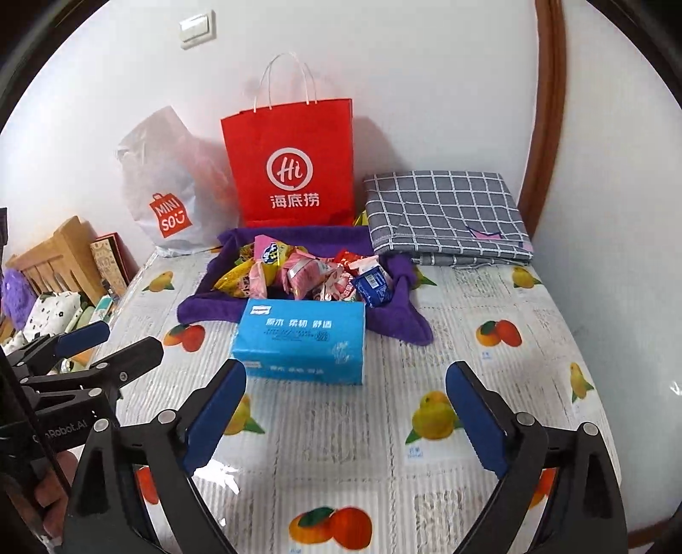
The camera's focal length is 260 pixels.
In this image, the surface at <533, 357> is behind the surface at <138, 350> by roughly 197 millimeters.
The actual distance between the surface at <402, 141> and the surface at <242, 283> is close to 443 millimeters.
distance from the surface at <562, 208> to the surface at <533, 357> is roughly 411 millimeters
